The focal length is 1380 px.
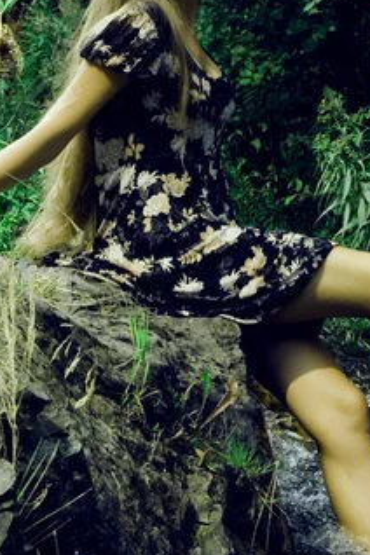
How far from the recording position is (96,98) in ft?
11.3

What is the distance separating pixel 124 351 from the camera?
327 centimetres

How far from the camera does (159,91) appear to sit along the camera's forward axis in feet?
11.8

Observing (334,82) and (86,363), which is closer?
(86,363)

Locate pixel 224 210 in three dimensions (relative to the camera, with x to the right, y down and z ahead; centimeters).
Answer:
(11, -18, 373)

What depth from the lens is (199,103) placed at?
3695 millimetres

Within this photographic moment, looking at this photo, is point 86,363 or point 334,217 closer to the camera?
point 86,363

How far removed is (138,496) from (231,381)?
590 mm

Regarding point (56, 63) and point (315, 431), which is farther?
point (56, 63)

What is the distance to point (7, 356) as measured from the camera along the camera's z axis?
2699mm

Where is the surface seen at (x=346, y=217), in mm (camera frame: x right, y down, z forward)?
(754, -281, 6459)

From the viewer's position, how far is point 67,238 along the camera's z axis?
12.2 feet

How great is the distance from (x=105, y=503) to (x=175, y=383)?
22.9 inches

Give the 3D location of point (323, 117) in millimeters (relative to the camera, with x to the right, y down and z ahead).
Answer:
(691, -794, 6915)

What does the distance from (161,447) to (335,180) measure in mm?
3570

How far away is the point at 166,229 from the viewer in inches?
141

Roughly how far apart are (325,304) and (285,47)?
4002mm

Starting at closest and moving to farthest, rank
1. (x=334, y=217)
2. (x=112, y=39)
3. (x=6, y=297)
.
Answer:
(x=6, y=297) < (x=112, y=39) < (x=334, y=217)

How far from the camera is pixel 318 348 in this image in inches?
146

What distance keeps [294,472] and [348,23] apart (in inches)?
144

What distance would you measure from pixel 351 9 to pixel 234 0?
0.66 meters

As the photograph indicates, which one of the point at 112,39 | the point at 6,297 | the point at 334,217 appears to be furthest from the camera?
the point at 334,217

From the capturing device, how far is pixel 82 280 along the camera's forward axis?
3564 mm
